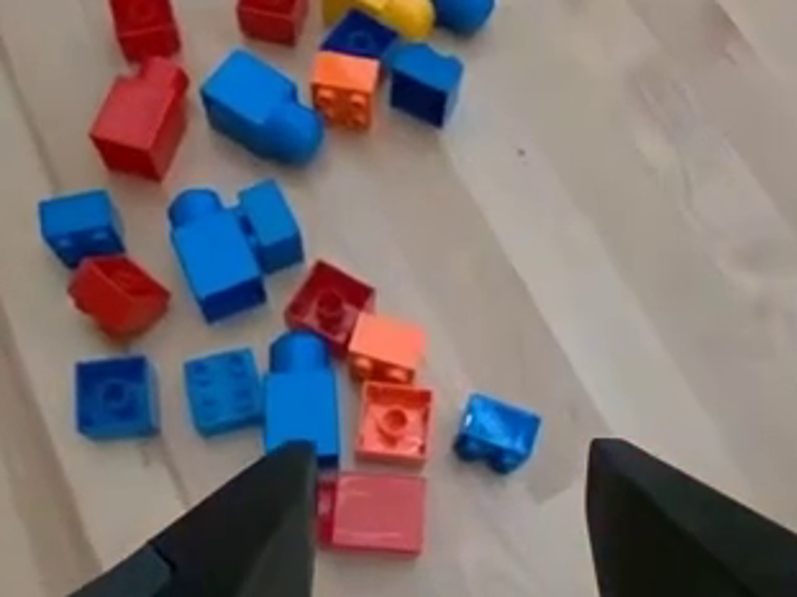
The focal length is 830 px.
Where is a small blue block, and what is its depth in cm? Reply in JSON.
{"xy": [116, 385], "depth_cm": 36.9}
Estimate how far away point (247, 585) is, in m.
0.071
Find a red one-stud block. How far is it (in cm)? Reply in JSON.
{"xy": [144, 16], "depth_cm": 43.5}
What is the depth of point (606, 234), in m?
0.423
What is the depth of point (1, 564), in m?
0.363
